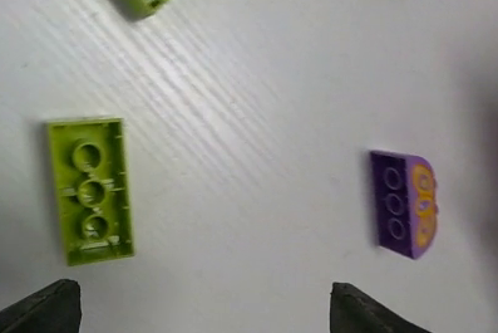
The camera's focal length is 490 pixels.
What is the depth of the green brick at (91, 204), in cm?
21.9
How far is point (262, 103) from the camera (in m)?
0.261
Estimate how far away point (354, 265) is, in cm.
31.4
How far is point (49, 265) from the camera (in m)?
0.240
